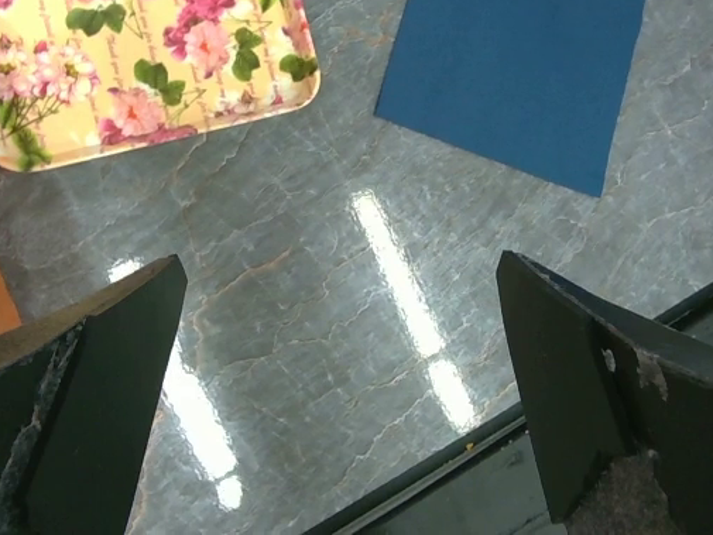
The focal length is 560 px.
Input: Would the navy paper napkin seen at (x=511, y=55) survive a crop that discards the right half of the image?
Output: no
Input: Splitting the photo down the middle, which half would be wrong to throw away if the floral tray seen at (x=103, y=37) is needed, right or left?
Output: left
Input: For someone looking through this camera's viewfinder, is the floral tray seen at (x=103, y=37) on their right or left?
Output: left
